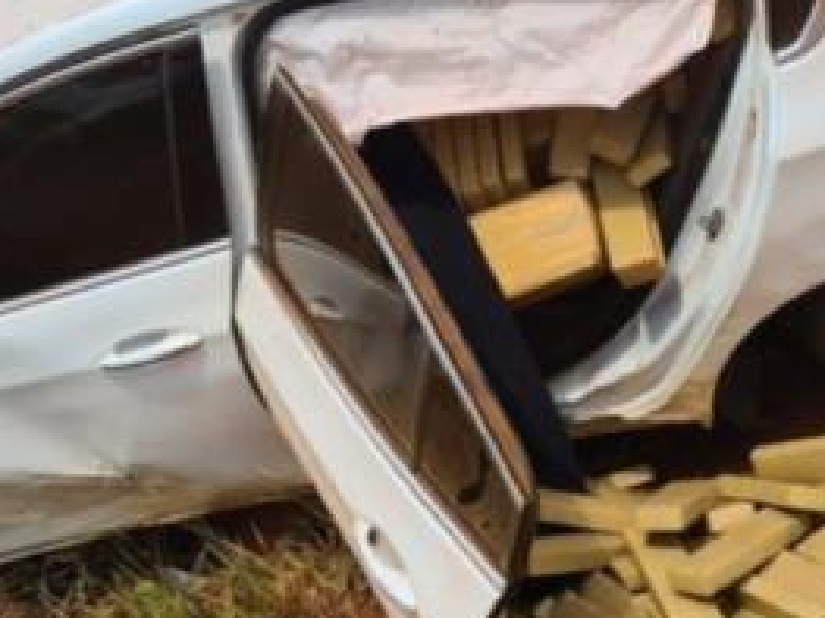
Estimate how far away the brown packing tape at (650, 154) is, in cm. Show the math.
Edges: (668, 117), (637, 189)
True size ≈ 14.7 cm
Size in the image = sqrt((668 - 637)^2 + (189 - 117)^2) = 78 px
Focal length ≈ 1960 px
Depth = focal length * true size / size in the image = 1960 * 14.7 / 78 = 369.4 cm
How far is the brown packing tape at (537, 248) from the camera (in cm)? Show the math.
Edges: (486, 261), (596, 219)
True size ≈ 21.9 cm
Size in the image = sqrt((596 - 486)^2 + (261 - 219)^2) = 118 px
Depth = focal length * true size / size in the image = 1960 * 21.9 / 118 = 363.8 cm
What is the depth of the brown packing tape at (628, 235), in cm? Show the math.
Edges: (611, 169), (635, 286)
True size ≈ 22.1 cm
Size in the image = sqrt((635 - 611)^2 + (286 - 169)^2) = 119 px
Depth = focal length * true size / size in the image = 1960 * 22.1 / 119 = 364.0 cm
